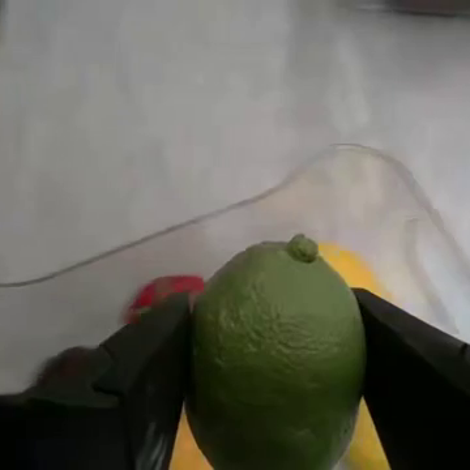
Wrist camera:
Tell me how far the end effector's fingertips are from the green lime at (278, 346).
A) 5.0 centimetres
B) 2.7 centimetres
B
